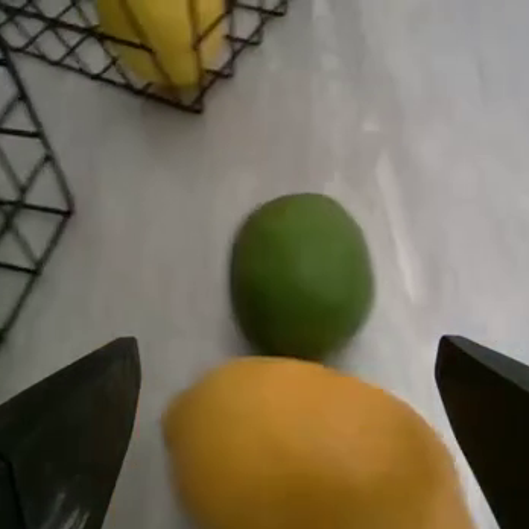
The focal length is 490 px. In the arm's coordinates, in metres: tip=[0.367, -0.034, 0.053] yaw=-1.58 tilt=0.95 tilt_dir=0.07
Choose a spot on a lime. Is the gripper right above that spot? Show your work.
Lime: pixel (301, 274)
Spot straight below the gripper: (290, 371)
Error right in the picture ≈ 0.005 m
Error up in the picture ≈ 0.030 m
Picture right, in the arm's axes = (cos(yaw), sin(yaw)) = (cos(-1.58), sin(-1.58)) = (-0.009, -1.000)
Picture up, in the arm's axes = (-sin(yaw), cos(yaw)) = (1.000, -0.009)
Move = error right · picture right + error up · picture up = 0.005 · (-0.009, -1.000) + 0.030 · (1.000, -0.009) = (0.030, -0.005) m
New position = tip + move = (0.367, -0.034) + (0.030, -0.005) = (0.397, -0.039) m
Length of the move = √(0.030² + (-0.005)²) = 0.030 m
Lined up (within 0.02 m)? 0.030 ≥ 0.02, so no
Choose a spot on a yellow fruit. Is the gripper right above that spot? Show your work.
Yellow fruit: pixel (316, 453)
Spot straight below the gripper: (290, 371)
Error right in the picture ≈ 0.005 m
Error up in the picture ≈ -0.019 m
Picture right, in the arm's axes = (cos(yaw), sin(yaw)) = (cos(-1.58), sin(-1.58)) = (-0.009, -1.000)
Picture up, in the arm's axes = (-sin(yaw), cos(yaw)) = (1.000, -0.009)
Move = error right · picture right + error up · picture up = 0.005 · (-0.009, -1.000) + (-0.019) · (1.000, -0.009) = (-0.019, -0.005) m
New position = tip + move = (0.367, -0.034) + (-0.019, -0.005) = (0.348, -0.039) m
Length of the move = √((-0.019)² + (-0.005)²) = 0.01965 m
Lined up (within 0.02 m)? 0.01965 < 0.02, so yes
